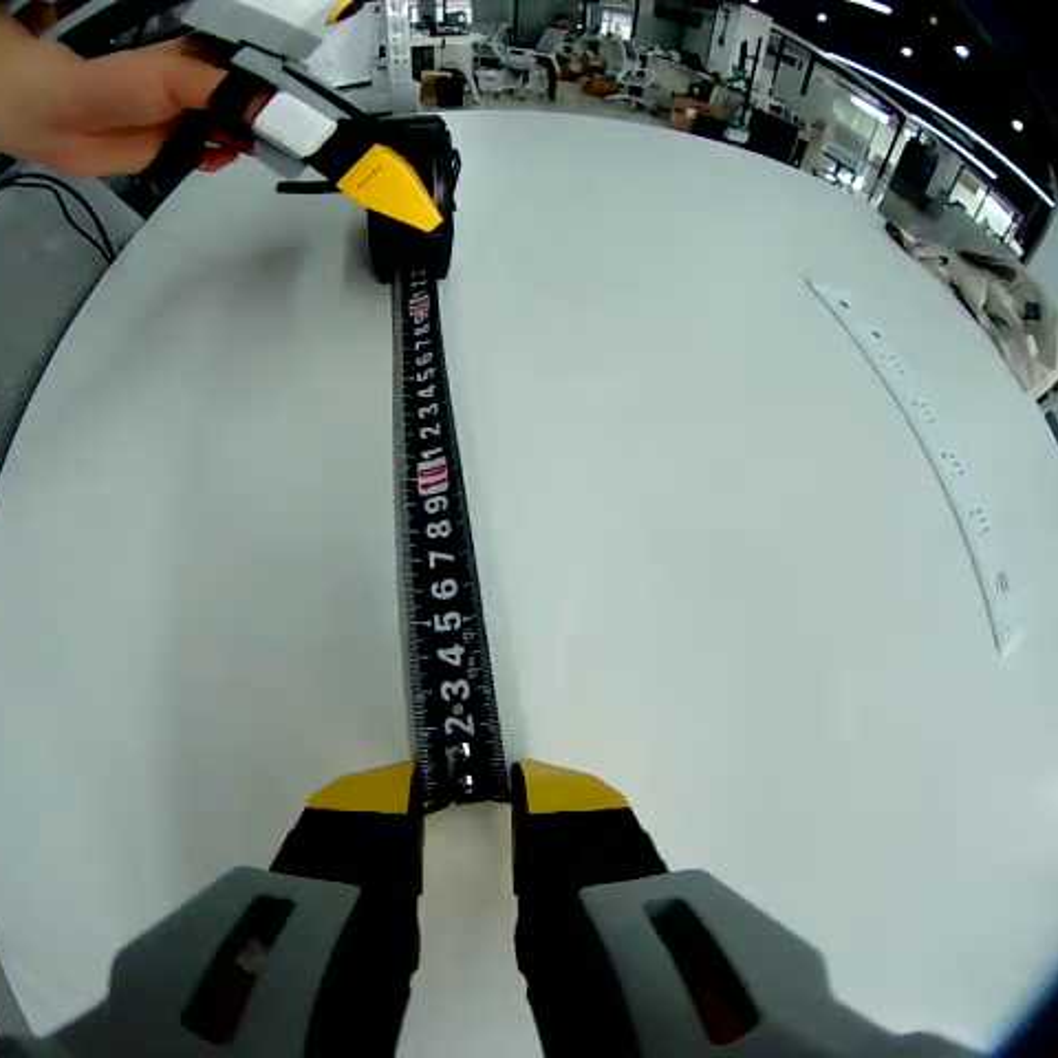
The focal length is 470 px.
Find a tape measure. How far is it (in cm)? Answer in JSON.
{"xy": [459, 759], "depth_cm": 11.2}
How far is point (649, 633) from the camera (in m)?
0.14
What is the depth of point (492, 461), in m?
0.17
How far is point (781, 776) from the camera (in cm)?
12.2
